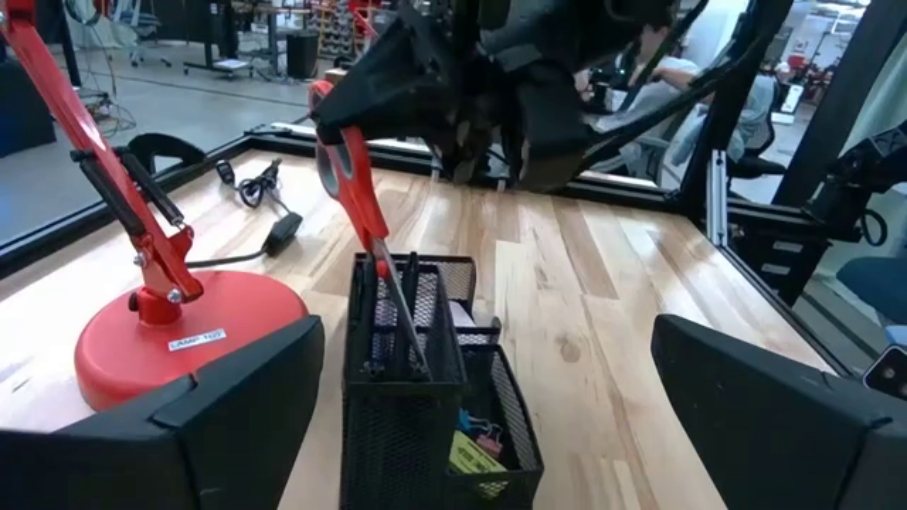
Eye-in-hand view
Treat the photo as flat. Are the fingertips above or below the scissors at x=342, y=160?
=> below
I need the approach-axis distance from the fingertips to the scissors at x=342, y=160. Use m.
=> 0.158 metres
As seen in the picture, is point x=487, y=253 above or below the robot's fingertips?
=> above
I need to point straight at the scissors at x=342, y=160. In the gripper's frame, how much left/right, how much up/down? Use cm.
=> 7.3 centimetres to the left, 2.0 centimetres up
